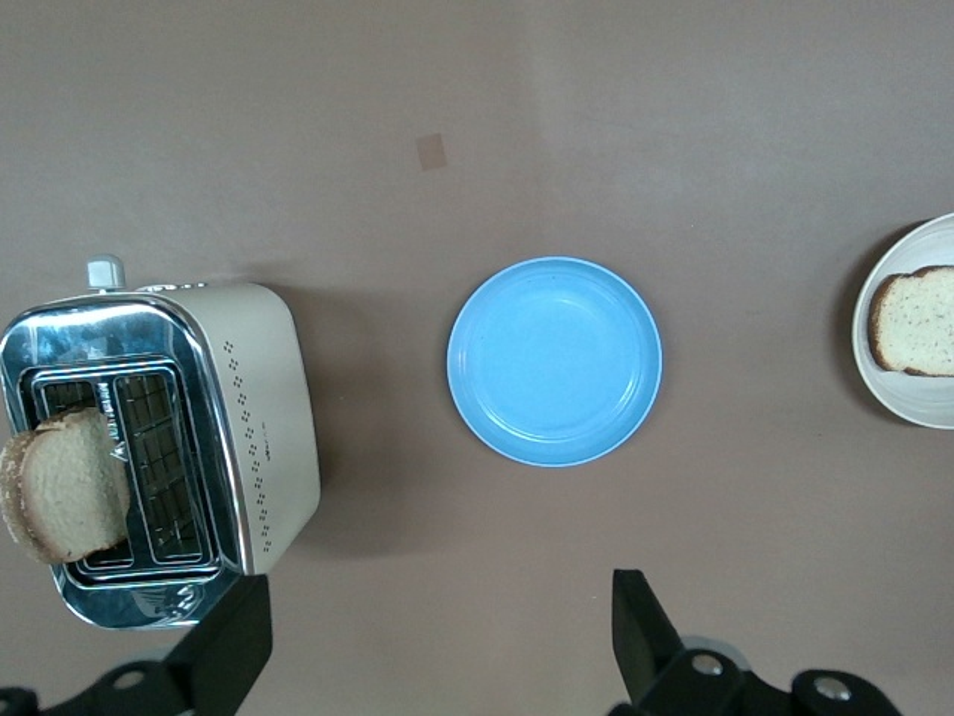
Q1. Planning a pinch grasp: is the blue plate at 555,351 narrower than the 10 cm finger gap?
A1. No

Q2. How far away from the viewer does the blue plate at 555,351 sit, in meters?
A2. It's 0.547 m away.

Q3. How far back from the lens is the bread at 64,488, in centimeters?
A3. Somewhere near 38.6 cm.

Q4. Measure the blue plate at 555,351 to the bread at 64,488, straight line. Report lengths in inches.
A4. It's about 15.7 in.

